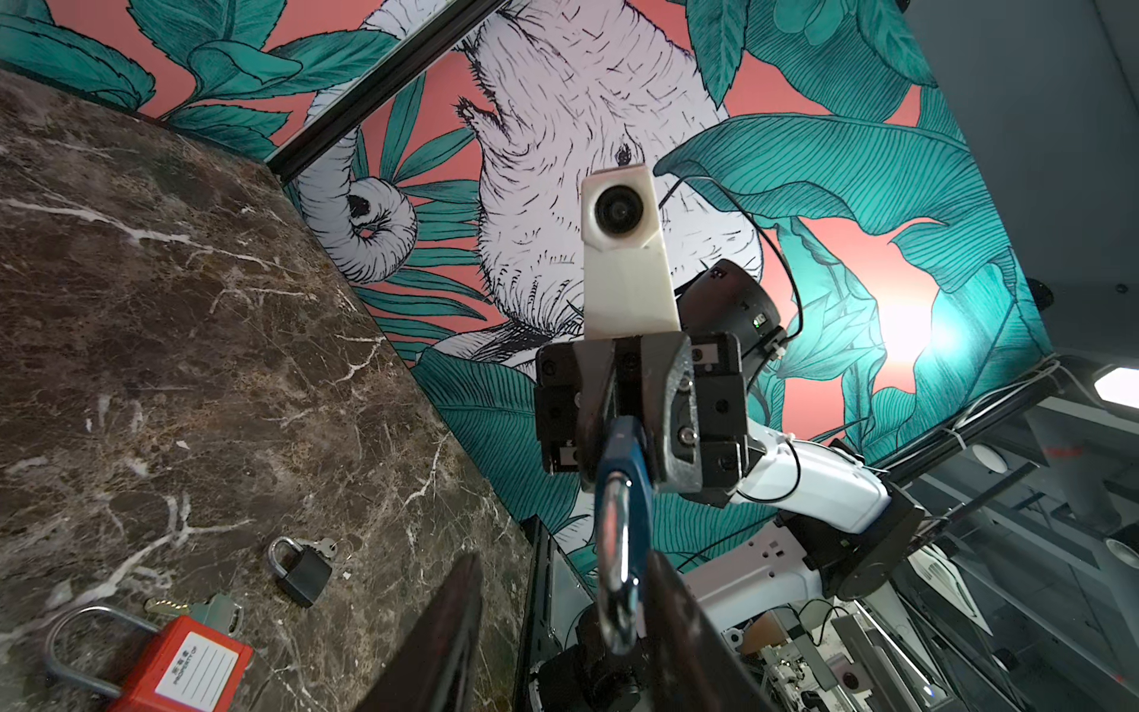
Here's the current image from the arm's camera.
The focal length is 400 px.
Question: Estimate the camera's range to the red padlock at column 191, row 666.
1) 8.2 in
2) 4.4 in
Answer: 1) 8.2 in

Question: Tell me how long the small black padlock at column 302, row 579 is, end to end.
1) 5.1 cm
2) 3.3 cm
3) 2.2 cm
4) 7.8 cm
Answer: 1) 5.1 cm

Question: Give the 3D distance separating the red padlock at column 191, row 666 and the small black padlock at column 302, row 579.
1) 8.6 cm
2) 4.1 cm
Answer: 1) 8.6 cm

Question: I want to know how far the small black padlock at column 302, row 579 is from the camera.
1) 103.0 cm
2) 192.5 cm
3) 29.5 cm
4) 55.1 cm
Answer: 3) 29.5 cm

